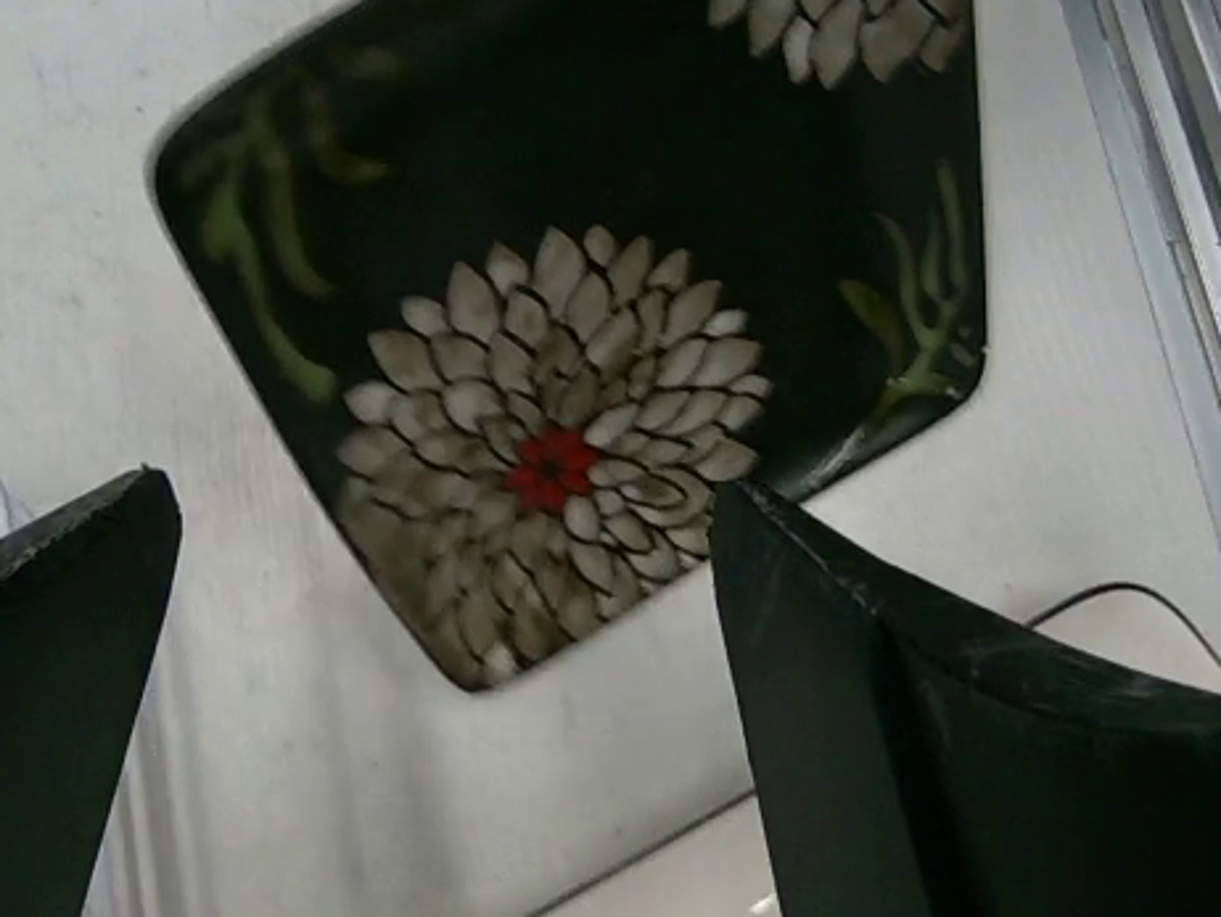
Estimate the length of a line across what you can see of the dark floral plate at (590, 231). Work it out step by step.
Actual size ≈ 19.3 cm
Opposite edges: (279, 430), (969, 35)
Apparent size = √((969 − 279)² + (430 − 35)²) = 795 px
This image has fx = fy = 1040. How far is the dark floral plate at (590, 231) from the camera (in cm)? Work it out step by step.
Distance from the camera = focal length × actual size / apparent size = 1040 × 19.3 / 795 = 25.2 cm
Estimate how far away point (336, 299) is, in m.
0.231
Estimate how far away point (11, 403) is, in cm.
32.4
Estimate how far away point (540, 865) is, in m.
0.298
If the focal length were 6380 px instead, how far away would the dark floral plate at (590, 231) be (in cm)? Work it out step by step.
Distance from the camera = focal length × actual size / apparent size = 6380 × 19.3 / 795 = 154.9 cm
